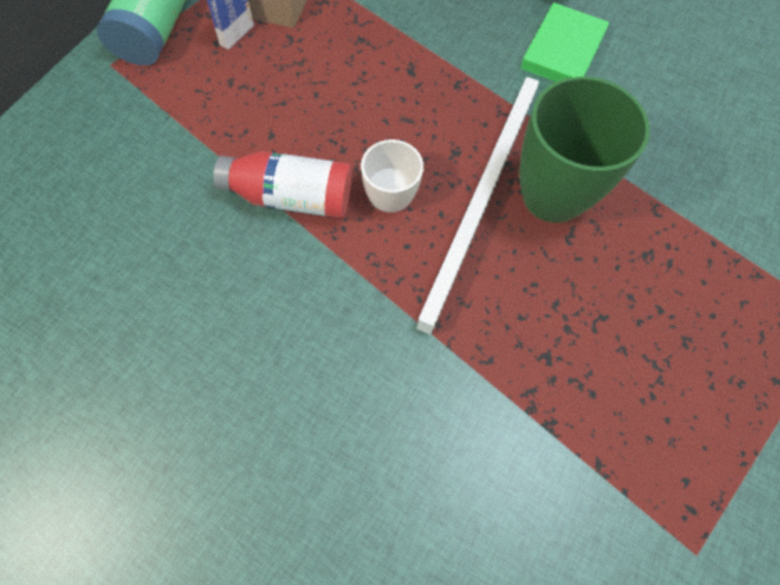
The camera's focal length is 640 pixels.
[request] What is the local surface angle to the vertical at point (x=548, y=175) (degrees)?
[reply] 3
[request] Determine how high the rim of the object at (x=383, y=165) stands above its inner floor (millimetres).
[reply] 38
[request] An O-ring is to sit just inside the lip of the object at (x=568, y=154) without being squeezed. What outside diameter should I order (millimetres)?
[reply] 81
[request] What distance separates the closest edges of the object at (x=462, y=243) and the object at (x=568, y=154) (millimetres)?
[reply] 17
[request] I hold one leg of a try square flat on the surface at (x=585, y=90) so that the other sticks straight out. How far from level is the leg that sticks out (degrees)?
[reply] 1
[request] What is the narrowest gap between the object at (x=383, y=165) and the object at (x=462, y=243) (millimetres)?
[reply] 47
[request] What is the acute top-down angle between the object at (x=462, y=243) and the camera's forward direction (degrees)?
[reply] 20
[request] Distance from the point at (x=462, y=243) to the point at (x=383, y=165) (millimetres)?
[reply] 107
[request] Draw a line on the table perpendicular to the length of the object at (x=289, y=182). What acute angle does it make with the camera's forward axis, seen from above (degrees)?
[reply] 9
